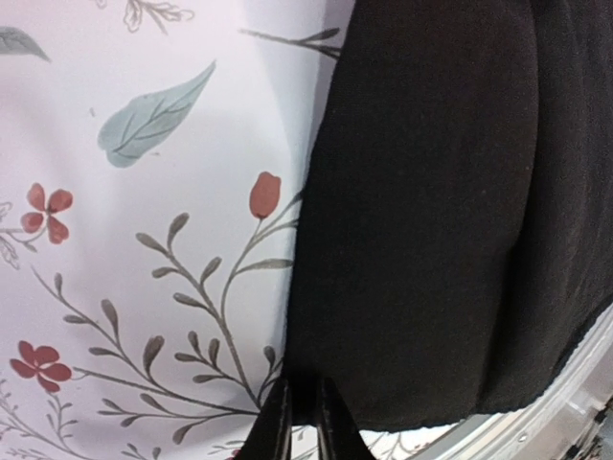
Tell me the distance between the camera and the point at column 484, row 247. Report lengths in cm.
9.7 cm
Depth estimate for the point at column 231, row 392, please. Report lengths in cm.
8.8 cm
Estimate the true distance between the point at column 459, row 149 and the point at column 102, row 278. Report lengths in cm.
10.1 cm
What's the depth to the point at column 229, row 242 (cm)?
7.8 cm
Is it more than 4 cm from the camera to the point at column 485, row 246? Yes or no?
Yes
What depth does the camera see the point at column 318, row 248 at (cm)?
8.4 cm
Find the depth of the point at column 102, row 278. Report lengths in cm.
6.8 cm
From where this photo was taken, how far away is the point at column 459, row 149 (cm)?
8.4 cm
